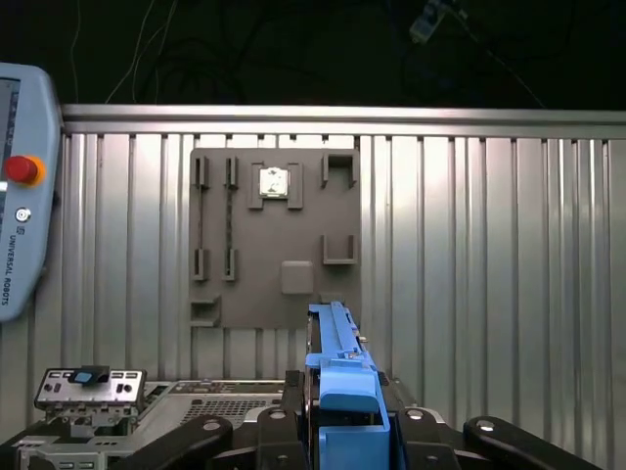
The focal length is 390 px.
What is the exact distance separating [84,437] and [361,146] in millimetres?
417

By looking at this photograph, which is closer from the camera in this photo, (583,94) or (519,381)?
(519,381)

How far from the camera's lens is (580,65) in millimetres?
1358

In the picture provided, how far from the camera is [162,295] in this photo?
47.3cm

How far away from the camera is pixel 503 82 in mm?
1351

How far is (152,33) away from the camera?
132.4 centimetres

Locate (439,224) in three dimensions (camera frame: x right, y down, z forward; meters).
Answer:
(0.159, -0.019, 0.485)

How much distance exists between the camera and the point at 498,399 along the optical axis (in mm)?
480

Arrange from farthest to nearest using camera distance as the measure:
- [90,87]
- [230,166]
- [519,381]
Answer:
[90,87] → [519,381] → [230,166]

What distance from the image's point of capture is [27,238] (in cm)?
43.6

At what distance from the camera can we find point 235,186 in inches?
17.90

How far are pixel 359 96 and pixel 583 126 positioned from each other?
3.065ft

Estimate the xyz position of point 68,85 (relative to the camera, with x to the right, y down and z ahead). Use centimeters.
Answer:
(-84.3, -53.2, 132.0)

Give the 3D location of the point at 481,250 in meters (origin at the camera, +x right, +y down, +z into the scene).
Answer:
(0.212, 0.013, 0.486)

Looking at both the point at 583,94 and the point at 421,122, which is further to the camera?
the point at 583,94

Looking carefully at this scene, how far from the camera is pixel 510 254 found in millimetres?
486

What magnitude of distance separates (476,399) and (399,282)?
17.5 centimetres

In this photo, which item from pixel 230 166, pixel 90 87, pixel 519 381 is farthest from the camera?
pixel 90 87

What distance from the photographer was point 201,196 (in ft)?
1.505

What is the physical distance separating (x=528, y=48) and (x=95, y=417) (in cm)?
162.4

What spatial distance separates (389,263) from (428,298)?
6.5 cm

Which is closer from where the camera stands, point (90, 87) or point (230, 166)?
point (230, 166)

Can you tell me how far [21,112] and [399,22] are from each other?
1262 millimetres
